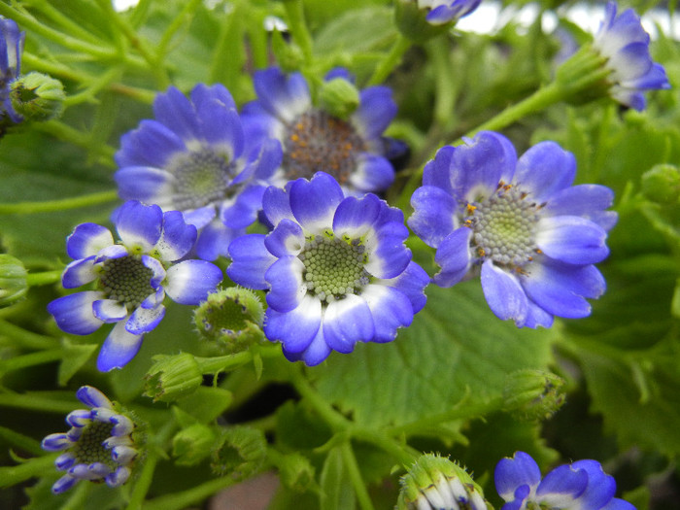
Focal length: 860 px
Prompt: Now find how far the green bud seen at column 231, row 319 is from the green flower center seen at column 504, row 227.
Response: 4.7 centimeters

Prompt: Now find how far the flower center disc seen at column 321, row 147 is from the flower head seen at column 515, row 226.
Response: 4.0 centimeters

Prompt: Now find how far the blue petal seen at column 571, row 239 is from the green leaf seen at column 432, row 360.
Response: 3.7 centimeters

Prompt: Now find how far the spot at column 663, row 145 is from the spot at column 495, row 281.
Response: 7.2 centimeters

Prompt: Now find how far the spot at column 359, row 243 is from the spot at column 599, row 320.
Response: 8.7 centimeters

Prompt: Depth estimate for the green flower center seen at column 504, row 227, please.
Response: 13.9 centimeters

